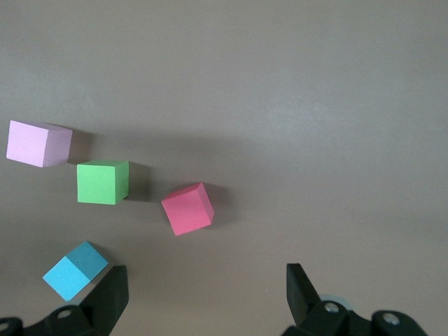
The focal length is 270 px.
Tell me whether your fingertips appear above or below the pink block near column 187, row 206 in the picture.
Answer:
below
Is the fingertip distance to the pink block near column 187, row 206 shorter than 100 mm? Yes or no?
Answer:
no
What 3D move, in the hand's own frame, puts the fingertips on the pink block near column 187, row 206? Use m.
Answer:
left 0.044 m, down 0.025 m, forward 0.243 m
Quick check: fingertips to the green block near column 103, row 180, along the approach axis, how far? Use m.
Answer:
0.254 m
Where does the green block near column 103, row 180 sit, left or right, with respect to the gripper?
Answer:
left
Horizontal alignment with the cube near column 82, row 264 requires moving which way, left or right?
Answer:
left
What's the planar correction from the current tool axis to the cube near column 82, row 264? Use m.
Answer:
left 0.226 m, down 0.132 m
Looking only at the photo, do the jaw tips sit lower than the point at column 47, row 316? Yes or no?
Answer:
no
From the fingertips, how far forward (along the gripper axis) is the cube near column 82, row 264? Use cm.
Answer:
27.5 cm
